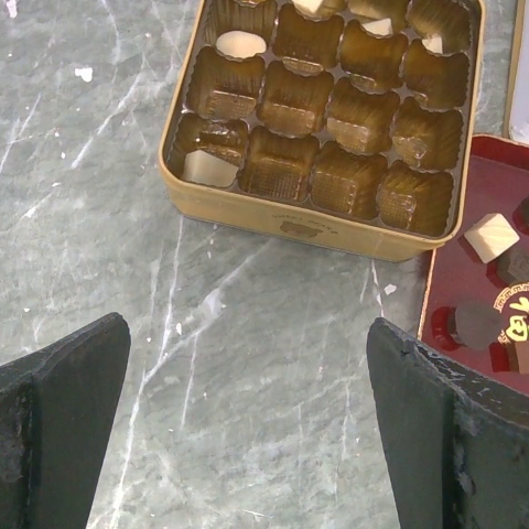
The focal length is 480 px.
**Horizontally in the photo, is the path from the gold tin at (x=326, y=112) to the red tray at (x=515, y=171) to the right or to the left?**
right

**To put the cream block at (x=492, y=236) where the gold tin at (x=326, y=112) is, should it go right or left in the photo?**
left

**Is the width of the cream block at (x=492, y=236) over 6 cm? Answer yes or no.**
no

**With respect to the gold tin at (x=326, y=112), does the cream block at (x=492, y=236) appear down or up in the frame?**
down

